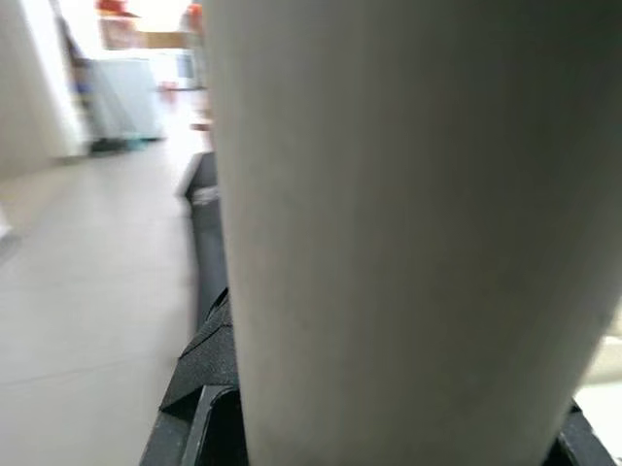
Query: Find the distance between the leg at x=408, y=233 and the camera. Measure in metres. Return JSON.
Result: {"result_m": 0.046}
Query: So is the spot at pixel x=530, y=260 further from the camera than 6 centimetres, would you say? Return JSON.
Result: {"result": false}
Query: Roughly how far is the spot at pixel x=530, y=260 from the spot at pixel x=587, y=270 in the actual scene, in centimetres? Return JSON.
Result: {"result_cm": 0.8}
